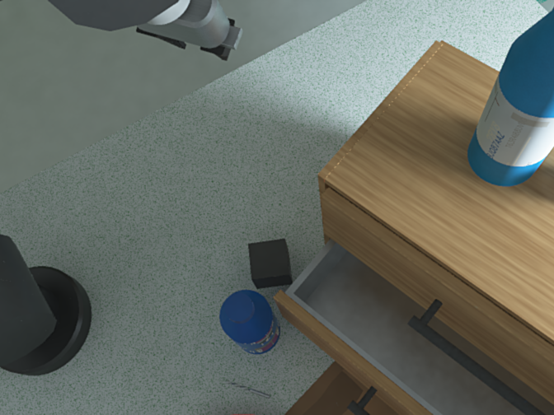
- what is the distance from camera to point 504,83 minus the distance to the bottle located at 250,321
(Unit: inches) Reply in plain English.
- My estimate is -8.0 in.
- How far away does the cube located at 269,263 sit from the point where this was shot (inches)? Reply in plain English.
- It's roughly 27.8 in from the lens.
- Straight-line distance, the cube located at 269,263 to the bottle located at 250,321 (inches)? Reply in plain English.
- About 4.5 in, straight-line.
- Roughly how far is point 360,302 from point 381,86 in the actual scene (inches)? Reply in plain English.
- My estimate is 12.8 in.
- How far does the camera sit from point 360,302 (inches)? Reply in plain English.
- The camera is 28.1 in from point 360,302.
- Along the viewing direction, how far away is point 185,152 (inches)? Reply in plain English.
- The camera is 32.9 in from point 185,152.
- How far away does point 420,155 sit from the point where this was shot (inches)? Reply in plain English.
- Looks like 20.7 in.
